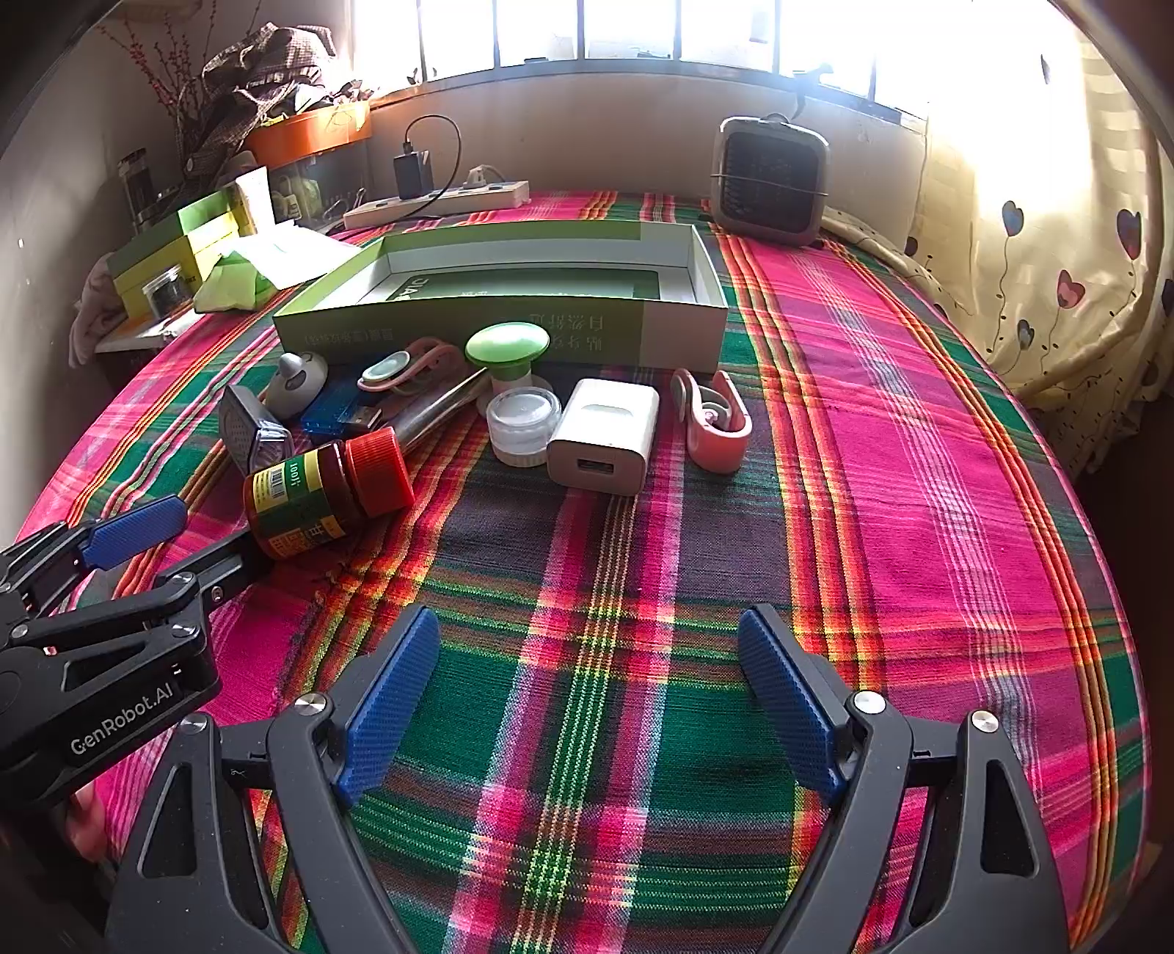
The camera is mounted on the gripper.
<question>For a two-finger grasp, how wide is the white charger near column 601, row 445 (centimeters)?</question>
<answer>3 cm.</answer>
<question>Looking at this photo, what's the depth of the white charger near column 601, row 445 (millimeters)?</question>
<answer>143 mm.</answer>
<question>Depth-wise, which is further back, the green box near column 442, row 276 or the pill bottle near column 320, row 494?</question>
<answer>The green box.</answer>
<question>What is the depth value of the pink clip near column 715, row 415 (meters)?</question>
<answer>0.16 m.</answer>
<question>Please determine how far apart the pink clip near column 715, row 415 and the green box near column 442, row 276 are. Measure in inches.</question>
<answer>10 in.</answer>
